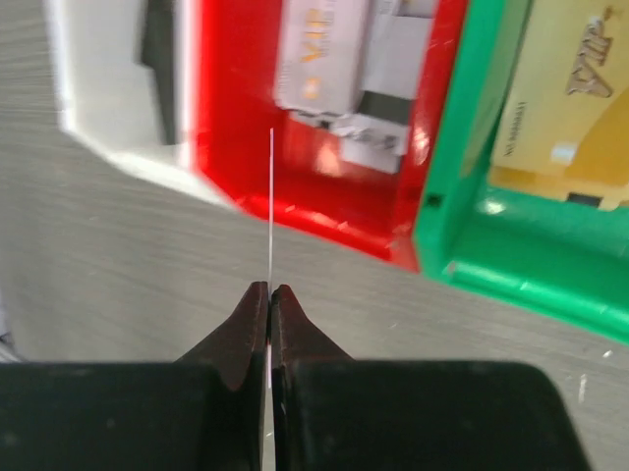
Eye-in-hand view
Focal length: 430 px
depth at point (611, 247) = 210 mm
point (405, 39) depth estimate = 202 mm
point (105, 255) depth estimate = 427 mm
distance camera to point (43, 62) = 381 mm
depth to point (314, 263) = 299 mm
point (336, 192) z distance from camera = 251 mm
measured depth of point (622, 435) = 237 mm
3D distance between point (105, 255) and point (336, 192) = 294 mm
